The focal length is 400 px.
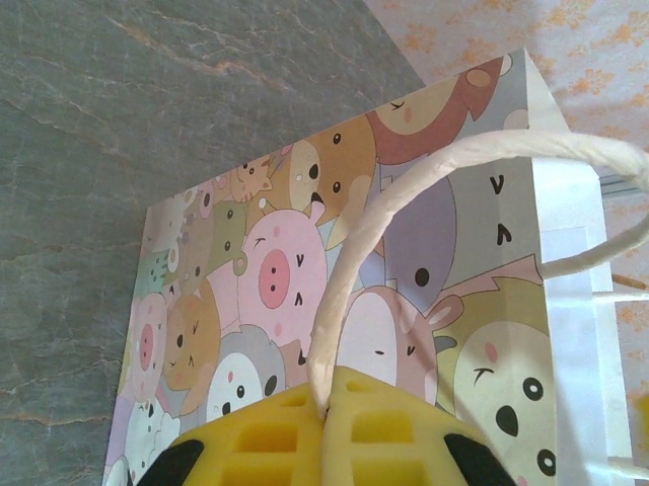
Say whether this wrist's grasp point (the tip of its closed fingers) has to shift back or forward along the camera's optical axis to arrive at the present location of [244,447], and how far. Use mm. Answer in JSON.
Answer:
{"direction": "back", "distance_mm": 25}

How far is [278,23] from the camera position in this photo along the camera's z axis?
1.429ft

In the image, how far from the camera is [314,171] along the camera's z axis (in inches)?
6.75

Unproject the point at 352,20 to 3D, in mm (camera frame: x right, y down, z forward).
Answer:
(45, -307, 544)

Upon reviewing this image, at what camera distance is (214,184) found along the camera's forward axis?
0.770ft

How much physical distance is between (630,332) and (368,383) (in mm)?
824

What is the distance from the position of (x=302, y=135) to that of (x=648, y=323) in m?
0.69

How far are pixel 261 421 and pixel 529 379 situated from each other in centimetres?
7.0

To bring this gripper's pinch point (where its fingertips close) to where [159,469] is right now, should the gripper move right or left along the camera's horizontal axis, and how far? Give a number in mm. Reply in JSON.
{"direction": "left", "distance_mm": 24}

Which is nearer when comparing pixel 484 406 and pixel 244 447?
pixel 244 447

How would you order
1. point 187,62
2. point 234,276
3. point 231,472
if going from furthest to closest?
point 187,62
point 234,276
point 231,472

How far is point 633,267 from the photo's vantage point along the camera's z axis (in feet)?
2.41

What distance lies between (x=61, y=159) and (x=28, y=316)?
4.08 inches

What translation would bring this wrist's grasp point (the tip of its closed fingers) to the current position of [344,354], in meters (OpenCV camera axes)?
(0.008, 0.004, 0.047)

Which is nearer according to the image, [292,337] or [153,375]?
[292,337]

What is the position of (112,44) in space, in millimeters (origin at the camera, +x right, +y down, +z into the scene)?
(-157, -151, 298)

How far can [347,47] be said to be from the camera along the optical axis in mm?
528

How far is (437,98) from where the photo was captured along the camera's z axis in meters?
0.14

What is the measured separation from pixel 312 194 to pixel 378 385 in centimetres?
10.1

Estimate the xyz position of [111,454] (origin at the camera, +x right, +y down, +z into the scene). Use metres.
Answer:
(-0.138, 0.139, 0.262)

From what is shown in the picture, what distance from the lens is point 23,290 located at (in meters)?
0.24

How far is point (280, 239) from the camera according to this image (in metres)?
0.18

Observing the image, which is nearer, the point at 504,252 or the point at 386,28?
the point at 504,252

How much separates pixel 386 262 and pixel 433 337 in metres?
0.03

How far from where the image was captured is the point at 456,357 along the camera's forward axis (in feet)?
0.37

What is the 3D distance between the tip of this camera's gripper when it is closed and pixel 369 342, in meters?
0.04

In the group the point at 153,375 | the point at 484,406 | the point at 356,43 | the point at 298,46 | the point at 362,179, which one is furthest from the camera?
the point at 356,43
